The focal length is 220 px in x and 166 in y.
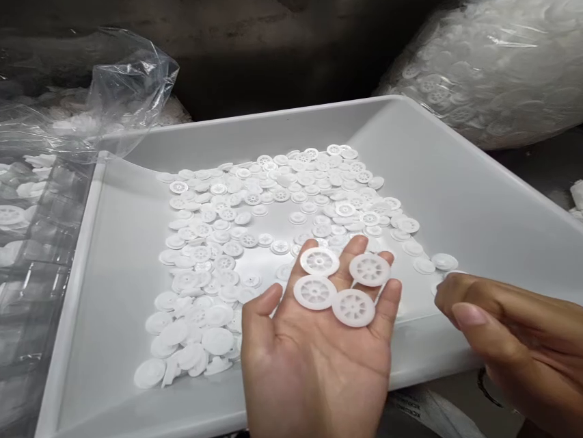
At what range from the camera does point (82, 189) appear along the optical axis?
24.0cm

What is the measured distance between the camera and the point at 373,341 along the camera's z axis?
0.141m

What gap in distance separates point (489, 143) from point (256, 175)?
1.227ft

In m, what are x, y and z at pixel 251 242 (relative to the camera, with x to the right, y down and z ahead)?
(-0.056, 0.042, 0.297)

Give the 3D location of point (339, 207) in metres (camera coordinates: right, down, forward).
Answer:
(0.069, -0.024, 0.335)

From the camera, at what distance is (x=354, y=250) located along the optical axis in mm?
168

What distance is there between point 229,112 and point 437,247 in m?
0.557

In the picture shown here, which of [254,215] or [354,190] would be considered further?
[354,190]

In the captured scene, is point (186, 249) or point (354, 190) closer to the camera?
point (186, 249)

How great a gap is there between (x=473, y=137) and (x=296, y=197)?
300 millimetres

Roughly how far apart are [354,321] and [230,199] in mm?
268

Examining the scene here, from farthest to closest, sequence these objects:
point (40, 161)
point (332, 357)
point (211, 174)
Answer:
point (211, 174), point (40, 161), point (332, 357)

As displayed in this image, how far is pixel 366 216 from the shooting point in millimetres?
330

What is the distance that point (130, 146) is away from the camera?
229mm

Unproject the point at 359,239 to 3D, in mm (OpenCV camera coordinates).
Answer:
(50, 20, 173)

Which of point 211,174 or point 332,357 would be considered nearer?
point 332,357

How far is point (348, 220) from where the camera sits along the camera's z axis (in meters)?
0.326

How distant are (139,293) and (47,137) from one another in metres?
0.272

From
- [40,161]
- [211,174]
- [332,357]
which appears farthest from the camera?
[211,174]

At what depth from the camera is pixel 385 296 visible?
156 millimetres

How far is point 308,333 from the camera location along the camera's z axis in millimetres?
138

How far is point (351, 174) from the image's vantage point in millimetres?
383

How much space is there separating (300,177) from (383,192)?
0.135 meters
